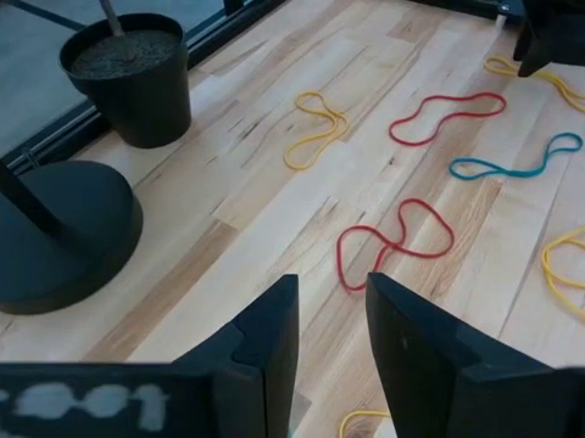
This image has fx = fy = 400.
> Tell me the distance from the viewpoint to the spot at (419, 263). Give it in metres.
0.32 metres
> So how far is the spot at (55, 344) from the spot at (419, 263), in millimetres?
294 millimetres
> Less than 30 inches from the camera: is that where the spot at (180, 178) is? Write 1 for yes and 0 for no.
1
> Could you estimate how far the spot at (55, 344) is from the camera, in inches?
12 inches
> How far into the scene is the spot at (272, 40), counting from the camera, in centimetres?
55 centimetres
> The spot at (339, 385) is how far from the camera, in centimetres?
27 centimetres
